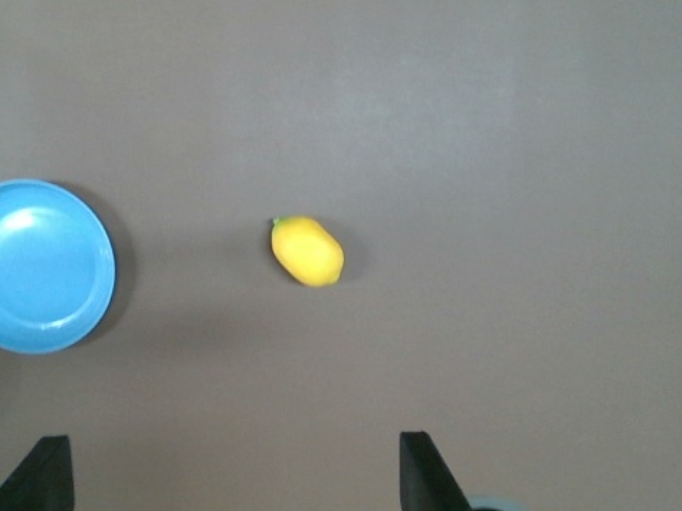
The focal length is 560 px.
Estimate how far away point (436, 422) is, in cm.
66.2
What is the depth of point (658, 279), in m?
0.632
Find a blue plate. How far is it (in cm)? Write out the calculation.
Location: (29, 254)
Endpoints: (30, 180), (30, 353)
Size in pixels = 353 - 180 = 173 px
Actual size: about 20.1 cm
Depth = focal length * actual size / size in pixels = 560 * 20.1 / 173 = 65.1 cm
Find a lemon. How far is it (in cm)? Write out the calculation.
Location: (307, 251)
Endpoints: (276, 219), (337, 280)
Size in pixels = sqrt((337 - 276)^2 + (280 - 219)^2) = 86 px
Actual size: about 9.4 cm
Depth = focal length * actual size / size in pixels = 560 * 9.4 / 86 = 61.2 cm
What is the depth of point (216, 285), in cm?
65.6
